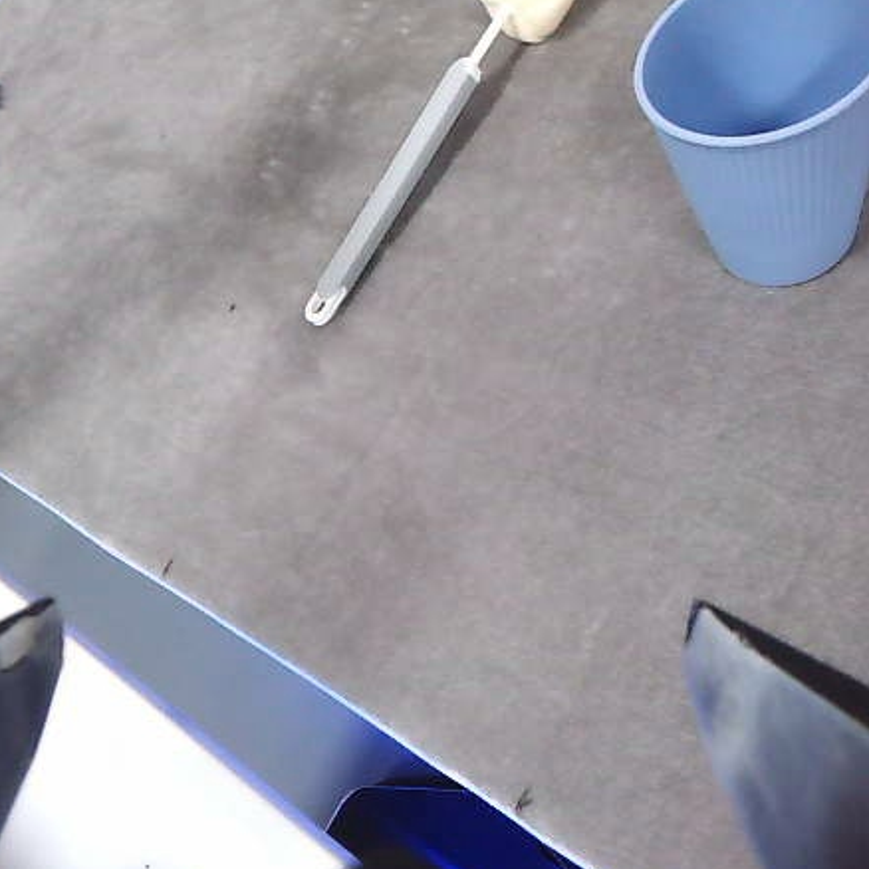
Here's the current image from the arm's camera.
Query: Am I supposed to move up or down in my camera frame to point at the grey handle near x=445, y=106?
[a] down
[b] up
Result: b
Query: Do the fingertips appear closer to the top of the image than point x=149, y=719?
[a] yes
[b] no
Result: a
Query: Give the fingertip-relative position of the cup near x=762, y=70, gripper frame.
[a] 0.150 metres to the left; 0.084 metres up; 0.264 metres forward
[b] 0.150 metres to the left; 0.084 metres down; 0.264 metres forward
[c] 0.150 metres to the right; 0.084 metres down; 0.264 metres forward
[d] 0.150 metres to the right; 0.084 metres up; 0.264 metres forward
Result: d
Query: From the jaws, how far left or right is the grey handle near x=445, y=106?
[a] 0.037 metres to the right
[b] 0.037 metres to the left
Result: a
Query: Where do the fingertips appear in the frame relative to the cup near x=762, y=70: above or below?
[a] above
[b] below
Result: b
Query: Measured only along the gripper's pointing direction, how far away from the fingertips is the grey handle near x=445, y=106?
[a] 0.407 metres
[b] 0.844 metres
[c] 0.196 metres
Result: a
